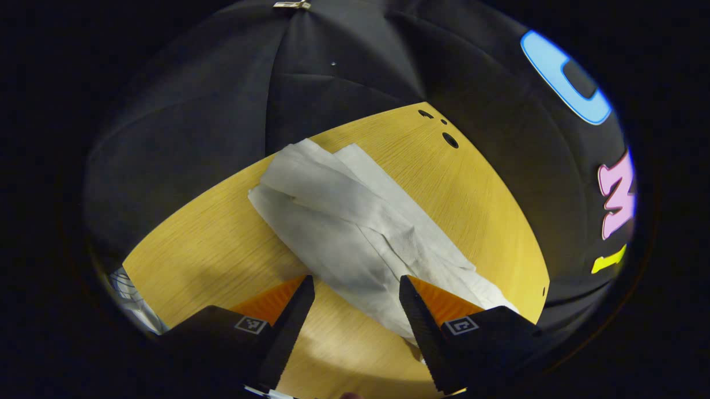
Can you tell how far the leg near column 358, row 243 is from the camera, in millimetres?
Approx. 155 mm.
How far off is the spot at pixel column 366, row 154 from whoever took this picture, in millimetres?
Approx. 226 mm.
depth of the spot at pixel column 337, row 92 relative to the spot at pixel column 398, row 122, how much more
Answer in millimetres.
Approx. 118 mm.
How much distance lies between the leg near column 358, row 243 and the spot at pixel column 366, row 154, point to point, in millimetres?
Approx. 130 mm.
Could you estimate how far the spot at pixel column 233, row 280 is from the camera, in millimetres?
Approx. 109 mm.
What's the depth of the spot at pixel column 442, row 121 in this frame, in millimetres?
Approx. 422 mm.
is the camera less than 160 mm away from the spot at pixel column 257, row 291
(Y/N)
Y.
How far is the spot at pixel column 237, row 106 from me, looking through this camera, in millimetres?
Approx. 296 mm.
